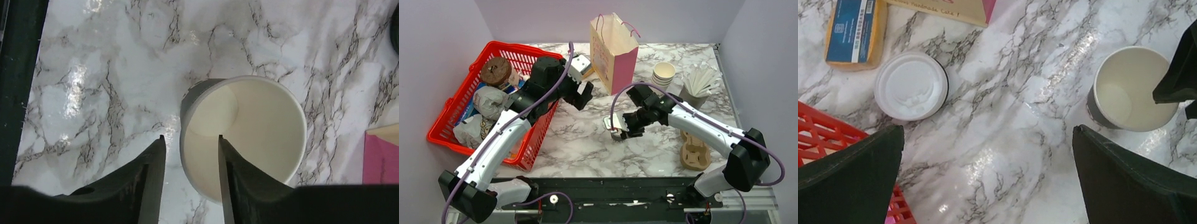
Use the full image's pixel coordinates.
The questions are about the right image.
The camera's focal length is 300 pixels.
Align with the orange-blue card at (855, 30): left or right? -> Left
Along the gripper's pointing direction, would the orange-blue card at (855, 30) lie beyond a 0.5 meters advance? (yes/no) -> No
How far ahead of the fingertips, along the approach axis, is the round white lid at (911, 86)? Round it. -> 0.18 meters
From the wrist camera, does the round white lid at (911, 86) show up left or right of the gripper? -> Left
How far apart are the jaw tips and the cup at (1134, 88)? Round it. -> 0.28 meters
